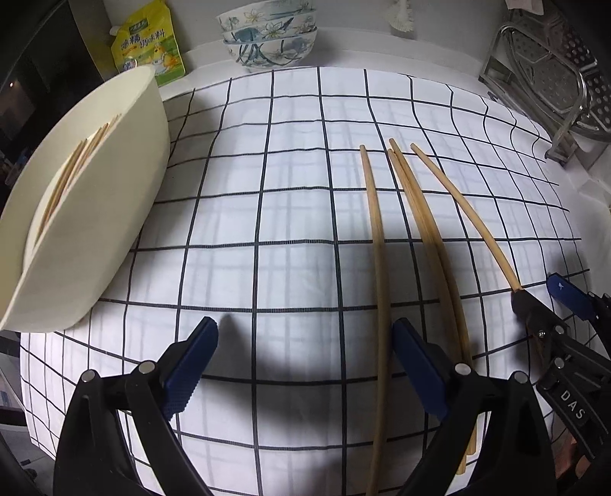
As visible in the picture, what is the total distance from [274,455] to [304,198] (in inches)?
6.15

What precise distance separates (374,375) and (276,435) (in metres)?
0.062

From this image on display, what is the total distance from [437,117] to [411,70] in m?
0.151

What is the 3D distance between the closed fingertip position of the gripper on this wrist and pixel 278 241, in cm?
4.7

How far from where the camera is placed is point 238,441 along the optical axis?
0.094m

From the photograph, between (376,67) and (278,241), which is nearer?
(278,241)

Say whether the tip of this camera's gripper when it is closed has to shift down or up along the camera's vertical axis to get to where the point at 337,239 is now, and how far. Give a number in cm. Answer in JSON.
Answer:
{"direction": "up", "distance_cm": 4.5}

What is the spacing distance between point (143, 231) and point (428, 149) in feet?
0.789

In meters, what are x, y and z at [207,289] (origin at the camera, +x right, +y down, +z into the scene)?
(-0.057, 0.020, 0.128)

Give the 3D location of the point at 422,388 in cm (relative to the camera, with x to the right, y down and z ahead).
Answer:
(4.6, 5.2, 7.2)

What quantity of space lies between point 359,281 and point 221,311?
7.9 centimetres

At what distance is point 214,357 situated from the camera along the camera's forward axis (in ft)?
0.371

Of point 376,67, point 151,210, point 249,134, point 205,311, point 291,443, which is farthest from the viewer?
point 376,67

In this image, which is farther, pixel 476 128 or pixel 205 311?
pixel 476 128

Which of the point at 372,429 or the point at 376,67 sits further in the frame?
the point at 376,67

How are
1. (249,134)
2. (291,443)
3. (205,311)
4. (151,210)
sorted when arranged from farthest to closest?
1. (249,134)
2. (151,210)
3. (205,311)
4. (291,443)

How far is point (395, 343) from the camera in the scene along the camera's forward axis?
106 millimetres

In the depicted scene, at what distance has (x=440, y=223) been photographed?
140 mm

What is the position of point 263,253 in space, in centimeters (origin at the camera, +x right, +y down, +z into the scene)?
(-2.5, -0.2, 13.6)

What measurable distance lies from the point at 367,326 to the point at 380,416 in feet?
0.171

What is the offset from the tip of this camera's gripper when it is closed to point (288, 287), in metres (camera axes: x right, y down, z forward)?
(-0.009, -0.018, -0.003)

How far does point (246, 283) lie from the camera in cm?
12.9

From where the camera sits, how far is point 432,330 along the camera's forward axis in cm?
11.4

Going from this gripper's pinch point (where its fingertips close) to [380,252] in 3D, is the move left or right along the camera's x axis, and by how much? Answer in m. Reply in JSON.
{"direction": "right", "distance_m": 0.044}

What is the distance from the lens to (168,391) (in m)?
0.060

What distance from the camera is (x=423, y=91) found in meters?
0.174

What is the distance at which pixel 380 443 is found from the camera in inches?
3.61
